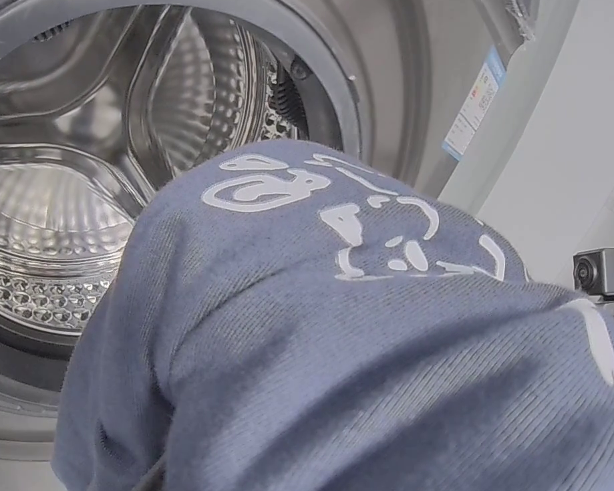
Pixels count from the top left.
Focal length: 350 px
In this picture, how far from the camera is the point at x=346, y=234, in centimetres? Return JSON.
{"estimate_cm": 8.7}
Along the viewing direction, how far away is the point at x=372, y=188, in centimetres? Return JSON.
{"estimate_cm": 10.7}
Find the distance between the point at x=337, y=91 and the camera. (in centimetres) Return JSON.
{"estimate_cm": 20.8}
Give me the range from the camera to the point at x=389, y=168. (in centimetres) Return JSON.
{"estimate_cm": 30.0}
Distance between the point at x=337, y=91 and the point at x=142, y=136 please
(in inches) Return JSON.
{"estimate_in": 12.6}
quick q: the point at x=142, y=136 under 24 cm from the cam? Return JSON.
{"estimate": false}
